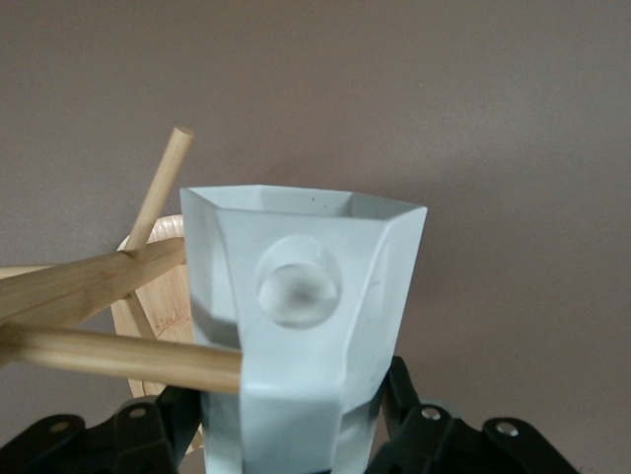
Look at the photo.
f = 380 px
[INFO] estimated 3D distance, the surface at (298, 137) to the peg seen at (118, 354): 29.1cm
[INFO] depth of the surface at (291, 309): 10.2cm
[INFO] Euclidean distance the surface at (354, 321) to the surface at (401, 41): 34.3cm
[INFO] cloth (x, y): Not in this picture
